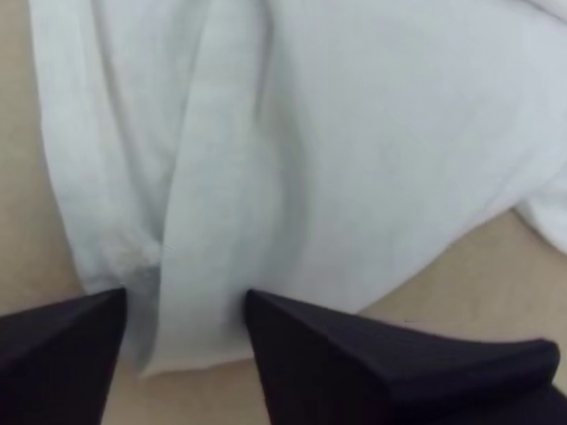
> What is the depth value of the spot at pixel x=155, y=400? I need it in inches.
about 4.6 in
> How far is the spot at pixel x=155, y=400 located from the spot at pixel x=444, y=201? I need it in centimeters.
about 12.2 cm
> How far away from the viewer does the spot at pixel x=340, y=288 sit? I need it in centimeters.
about 13.7 cm
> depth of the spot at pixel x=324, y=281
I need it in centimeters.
about 13.4 cm
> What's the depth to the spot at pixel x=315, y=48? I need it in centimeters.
about 12.1 cm
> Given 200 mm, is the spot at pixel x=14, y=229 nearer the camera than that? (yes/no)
yes
